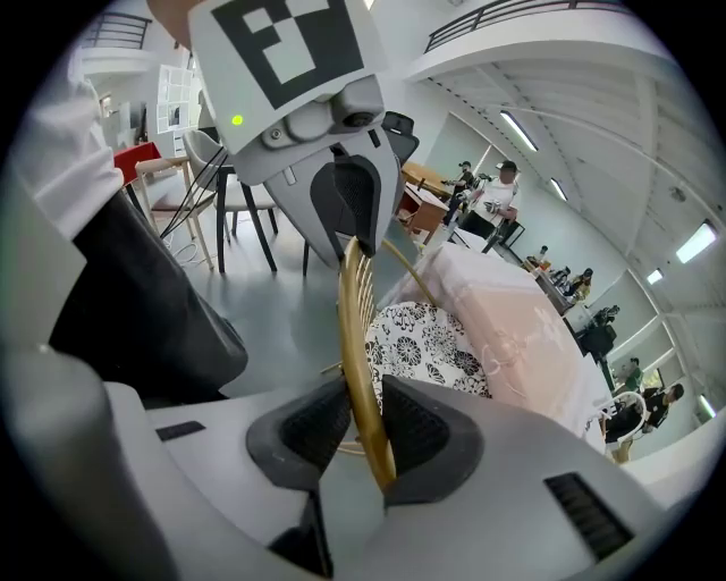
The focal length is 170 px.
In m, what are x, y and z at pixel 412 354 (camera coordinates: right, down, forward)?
(0.116, 0.160, 0.406)

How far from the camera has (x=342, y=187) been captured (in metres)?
0.151

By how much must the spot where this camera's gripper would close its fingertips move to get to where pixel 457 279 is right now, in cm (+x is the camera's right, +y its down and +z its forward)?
(22.9, -8.0, 27.9)

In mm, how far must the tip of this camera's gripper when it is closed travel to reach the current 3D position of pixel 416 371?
334

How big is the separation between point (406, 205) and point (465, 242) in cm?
121.6

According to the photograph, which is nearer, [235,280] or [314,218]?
[314,218]

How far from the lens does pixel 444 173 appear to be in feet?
11.416

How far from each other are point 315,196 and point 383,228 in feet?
0.230

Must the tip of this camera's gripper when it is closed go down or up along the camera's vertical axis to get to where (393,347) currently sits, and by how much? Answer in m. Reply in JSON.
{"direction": "down", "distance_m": 0.081}

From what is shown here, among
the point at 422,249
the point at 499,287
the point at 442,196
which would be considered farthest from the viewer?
the point at 442,196

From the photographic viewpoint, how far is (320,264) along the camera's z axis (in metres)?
1.166

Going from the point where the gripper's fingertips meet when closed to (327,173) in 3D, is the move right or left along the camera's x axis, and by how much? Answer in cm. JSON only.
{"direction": "left", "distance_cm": 2.1}

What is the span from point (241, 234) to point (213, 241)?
0.212 m

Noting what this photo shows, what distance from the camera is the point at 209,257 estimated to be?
2.633 feet

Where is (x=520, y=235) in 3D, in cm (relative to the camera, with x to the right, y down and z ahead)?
(476.6, -171.7, 409.8)

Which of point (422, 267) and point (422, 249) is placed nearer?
point (422, 267)

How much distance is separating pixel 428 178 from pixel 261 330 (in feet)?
13.087

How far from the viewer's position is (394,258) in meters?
1.555

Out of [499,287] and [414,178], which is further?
[414,178]

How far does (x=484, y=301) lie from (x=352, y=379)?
1.194 feet

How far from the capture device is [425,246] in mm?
1956

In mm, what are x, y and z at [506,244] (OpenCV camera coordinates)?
(4590, -1517, 4575)

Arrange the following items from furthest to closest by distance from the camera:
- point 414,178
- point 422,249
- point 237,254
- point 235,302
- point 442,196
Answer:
1. point 442,196
2. point 414,178
3. point 422,249
4. point 237,254
5. point 235,302

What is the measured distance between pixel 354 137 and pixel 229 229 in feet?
4.847

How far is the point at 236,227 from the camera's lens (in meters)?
1.082

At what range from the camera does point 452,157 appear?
318.6 centimetres

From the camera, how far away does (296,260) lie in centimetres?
112.2
